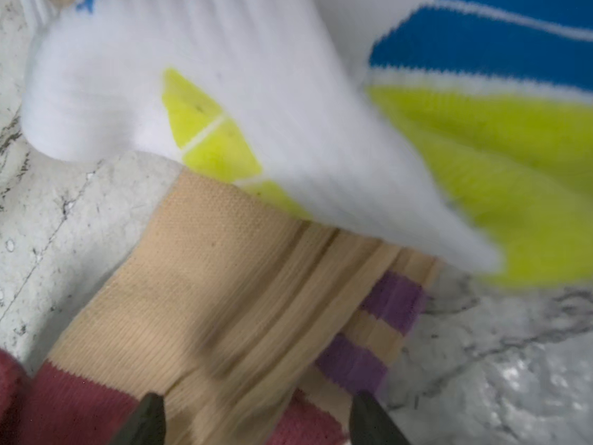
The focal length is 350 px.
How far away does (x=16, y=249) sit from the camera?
0.145 m

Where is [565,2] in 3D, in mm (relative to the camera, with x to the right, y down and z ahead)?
(55, -42, 79)

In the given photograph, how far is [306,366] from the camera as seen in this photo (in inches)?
3.88

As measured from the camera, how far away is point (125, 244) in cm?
13.1

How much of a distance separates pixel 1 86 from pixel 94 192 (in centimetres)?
6.9

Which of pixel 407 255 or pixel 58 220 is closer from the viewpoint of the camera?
pixel 407 255

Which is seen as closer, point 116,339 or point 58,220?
point 116,339

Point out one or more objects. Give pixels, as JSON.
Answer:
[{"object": "white yellow-blue sock", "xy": [257, 88]}]

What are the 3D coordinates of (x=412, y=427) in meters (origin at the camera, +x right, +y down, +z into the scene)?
(0.033, 0.055, 0.108)

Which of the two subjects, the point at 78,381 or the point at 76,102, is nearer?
the point at 76,102

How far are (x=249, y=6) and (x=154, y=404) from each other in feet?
0.285

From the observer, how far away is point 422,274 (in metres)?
0.097

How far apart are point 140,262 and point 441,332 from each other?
0.303ft

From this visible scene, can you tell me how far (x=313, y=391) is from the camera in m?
0.104

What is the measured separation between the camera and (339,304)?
97 millimetres

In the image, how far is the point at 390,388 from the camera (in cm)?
10.9

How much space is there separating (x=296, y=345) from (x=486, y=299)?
0.053 meters

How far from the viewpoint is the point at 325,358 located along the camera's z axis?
0.336 ft
